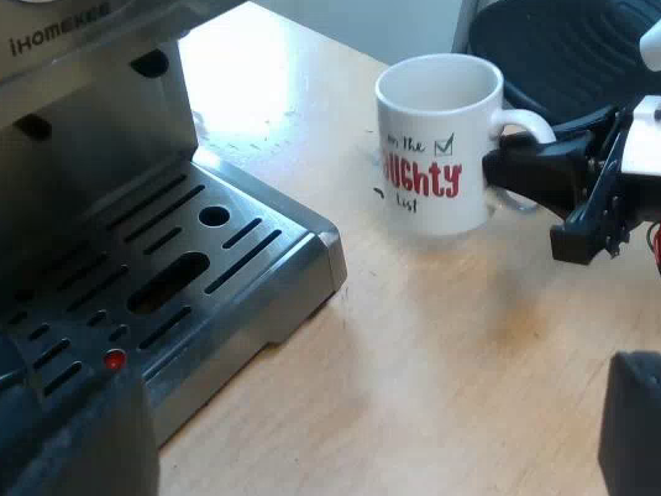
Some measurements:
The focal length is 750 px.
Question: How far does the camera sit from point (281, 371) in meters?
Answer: Point (281, 371) sits about 0.454m away.

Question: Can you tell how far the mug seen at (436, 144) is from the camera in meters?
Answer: It's 0.445m away.

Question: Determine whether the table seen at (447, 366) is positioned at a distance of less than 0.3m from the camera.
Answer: No

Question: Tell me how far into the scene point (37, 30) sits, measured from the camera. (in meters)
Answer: I'd say 0.235m.

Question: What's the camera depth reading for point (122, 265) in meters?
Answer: I'd say 0.432m.

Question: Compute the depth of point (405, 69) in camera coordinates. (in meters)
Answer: Around 0.494m.

